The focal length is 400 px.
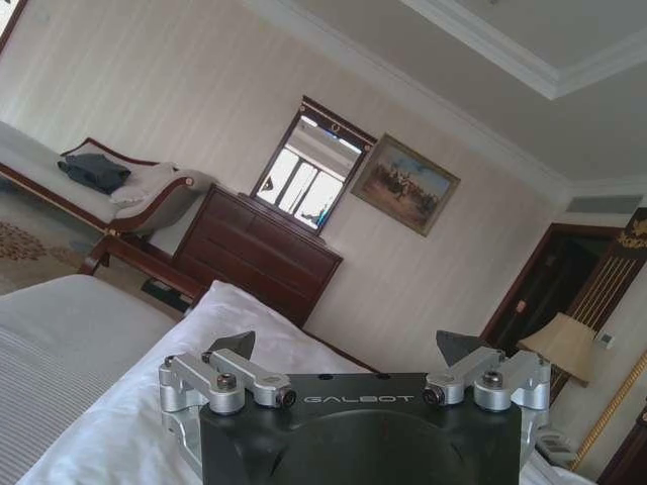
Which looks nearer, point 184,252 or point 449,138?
point 184,252

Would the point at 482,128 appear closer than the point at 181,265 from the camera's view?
No

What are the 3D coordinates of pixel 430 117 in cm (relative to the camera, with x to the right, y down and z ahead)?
(93.0, -115.5, 352.5)

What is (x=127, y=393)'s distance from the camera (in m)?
0.780

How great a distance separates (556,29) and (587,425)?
7.328 ft

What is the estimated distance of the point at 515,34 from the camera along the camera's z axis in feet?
7.853

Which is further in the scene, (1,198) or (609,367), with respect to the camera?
(1,198)

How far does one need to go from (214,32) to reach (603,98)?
2.928 m

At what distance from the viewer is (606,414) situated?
2182mm

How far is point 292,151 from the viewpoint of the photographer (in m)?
3.451

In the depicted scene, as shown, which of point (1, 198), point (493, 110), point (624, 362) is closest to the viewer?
point (624, 362)

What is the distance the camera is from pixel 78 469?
54.6cm

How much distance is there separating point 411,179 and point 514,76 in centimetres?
120.7

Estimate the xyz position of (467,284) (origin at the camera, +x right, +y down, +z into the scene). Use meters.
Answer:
(1.326, 0.343, 3.707)

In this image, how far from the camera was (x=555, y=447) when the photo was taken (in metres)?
2.098

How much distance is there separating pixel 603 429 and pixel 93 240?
11.675 feet

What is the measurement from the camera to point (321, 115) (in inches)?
132.86

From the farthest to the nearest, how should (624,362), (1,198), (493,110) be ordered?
1. (493,110)
2. (1,198)
3. (624,362)

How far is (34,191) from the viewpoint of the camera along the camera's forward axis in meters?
2.687

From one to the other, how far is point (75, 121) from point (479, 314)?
157.24 inches

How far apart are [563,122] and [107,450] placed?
3.187 m

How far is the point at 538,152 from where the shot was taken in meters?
3.405

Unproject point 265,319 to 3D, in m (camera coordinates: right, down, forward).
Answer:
(-0.225, 0.271, 1.494)
